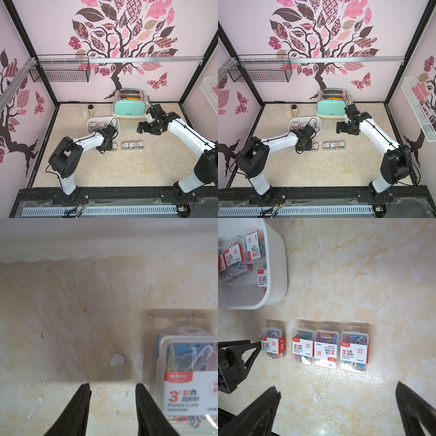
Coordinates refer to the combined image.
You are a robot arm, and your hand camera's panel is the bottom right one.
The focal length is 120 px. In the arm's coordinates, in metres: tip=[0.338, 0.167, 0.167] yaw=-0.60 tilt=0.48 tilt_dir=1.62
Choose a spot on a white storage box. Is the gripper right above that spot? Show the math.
White storage box: pixel (280, 265)
Where the gripper would land: (359, 347)
Error right in the picture ≈ -0.155 m
Error up in the picture ≈ 0.142 m
Picture right, in the arm's axes = (cos(yaw), sin(yaw)) = (cos(-0.60), sin(-0.60)) = (0.825, -0.565)
Picture up, in the arm's axes = (-sin(yaw), cos(yaw)) = (0.565, 0.825)
Move = error right × picture right + error up × picture up = -0.155 × (0.825, -0.565) + 0.142 × (0.565, 0.825) = (-0.048, 0.205) m
New position = tip + move = (0.338, 0.167) + (-0.048, 0.205) = (0.290, 0.372) m
Distance to move = √((-0.048)² + 0.205²) = 0.211 m
Lined up (within 0.02 m)? 0.211 ≥ 0.02, so no
